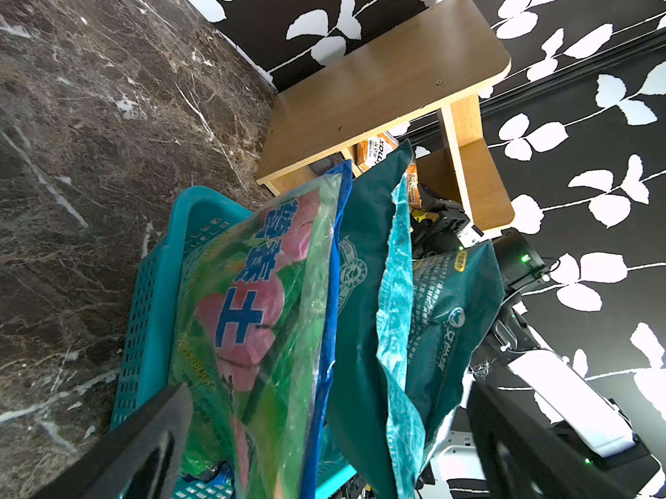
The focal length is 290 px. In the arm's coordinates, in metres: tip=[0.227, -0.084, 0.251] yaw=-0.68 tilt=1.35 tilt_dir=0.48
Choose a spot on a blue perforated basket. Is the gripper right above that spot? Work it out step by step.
Blue perforated basket: at (205, 213)
Spot straight below the gripper: (10, 430)
Offset right in the image ≈ 0.020 m
Offset up in the image ≈ 0.146 m
Image right, in the arm's axes = (cos(yaw), sin(yaw)) = (cos(-0.68), sin(-0.68)) = (0.778, -0.629)
Image up, in the arm's axes = (-sin(yaw), cos(yaw)) = (0.629, 0.778)
Move = offset right × image right + offset up × image up = 0.020 × (0.778, -0.629) + 0.146 × (0.629, 0.778) = (0.107, 0.101) m
Goal = tip + move = (0.227, -0.084) + (0.107, 0.101) = (0.334, 0.017) m
Length of the move = √(0.107² + 0.101²) = 0.147 m
Lined up (within 0.02 m)? 0.147 ≥ 0.02, so no
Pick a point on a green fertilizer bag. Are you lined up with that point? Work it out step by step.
Green fertilizer bag: at (459, 287)
Spot straight below the gripper: (10, 430)
Offset right in the image ≈ 0.101 m
Offset up in the image ≈ 0.072 m
Image right, in the arm's axes = (cos(yaw), sin(yaw)) = (cos(-0.68), sin(-0.68)) = (0.778, -0.629)
Image up, in the arm's axes = (-sin(yaw), cos(yaw)) = (0.629, 0.778)
Move = offset right × image right + offset up × image up = 0.101 × (0.778, -0.629) + 0.072 × (0.629, 0.778) = (0.124, -0.008) m
Goal = tip + move = (0.227, -0.084) + (0.124, -0.008) = (0.351, -0.092) m
Length of the move = √(0.124² + (-0.008)²) = 0.124 m
Lined up (within 0.02 m)? 0.124 ≥ 0.02, so no
